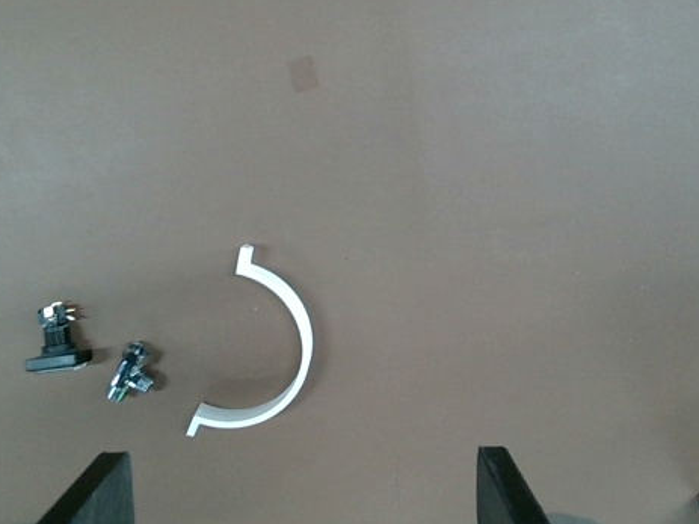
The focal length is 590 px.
Question: What's the distance to the surface at (144,198) from the camera position, in centimetres? Answer in a sentence.
Answer: Its depth is about 54.7 cm.

Question: Can you tell how far the surface at (637,490) is from the camera, in centimetres? Tell me briefly.
Answer: Close to 58.0 cm.

Question: the depth at the surface at (301,231), in centimetres? Tell me briefly.
Answer: Around 54.8 cm.

Question: Can you tell if the surface at (613,24) is more than 90 cm away from the camera? Return a boolean.
Answer: False

Question: How far is the surface at (301,231) located from the surface at (637,490), in centimetres? Tell me briefly.
Answer: Close to 41.5 cm.

Question: How far off is the surface at (133,361) from whoever took this picture, in centimetres? Answer in a sentence.
Answer: The surface at (133,361) sits about 56.5 cm away.

Question: Can you tell how far the surface at (684,132) is from the camera, in centimetres? Answer in a sentence.
Answer: It's roughly 52.4 cm from the lens.

